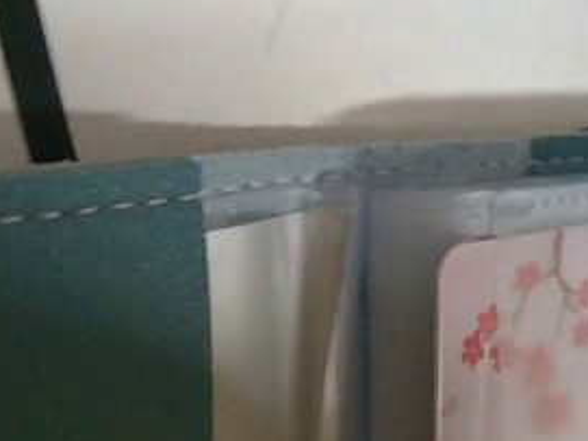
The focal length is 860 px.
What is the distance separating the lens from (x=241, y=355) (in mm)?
82

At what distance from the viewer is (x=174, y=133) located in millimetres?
80

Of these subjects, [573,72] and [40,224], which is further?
[573,72]

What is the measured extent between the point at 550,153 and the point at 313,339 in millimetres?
35

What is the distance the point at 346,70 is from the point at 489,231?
22mm

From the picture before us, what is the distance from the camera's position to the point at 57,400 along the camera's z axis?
0.072m

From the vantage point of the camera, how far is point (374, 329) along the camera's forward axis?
8.6cm

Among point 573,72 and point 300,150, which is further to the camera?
point 573,72

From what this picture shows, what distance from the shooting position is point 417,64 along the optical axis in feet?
0.302

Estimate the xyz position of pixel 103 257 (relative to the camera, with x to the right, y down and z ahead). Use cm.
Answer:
(-1.6, 0.3, 7.3)

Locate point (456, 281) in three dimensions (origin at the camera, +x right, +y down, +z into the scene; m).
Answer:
(0.015, 0.006, 0.079)

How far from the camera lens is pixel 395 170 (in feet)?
0.286

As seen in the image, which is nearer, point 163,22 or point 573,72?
point 163,22

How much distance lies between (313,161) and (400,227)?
10mm

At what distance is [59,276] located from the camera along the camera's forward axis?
0.071 meters

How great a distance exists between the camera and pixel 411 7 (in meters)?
0.091

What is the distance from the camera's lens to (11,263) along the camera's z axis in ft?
0.226

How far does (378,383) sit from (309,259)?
0.015 m

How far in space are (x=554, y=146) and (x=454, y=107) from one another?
0.013 metres

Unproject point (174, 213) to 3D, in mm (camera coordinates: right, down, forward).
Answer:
(-10, 0, 76)

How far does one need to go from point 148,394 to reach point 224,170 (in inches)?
0.83
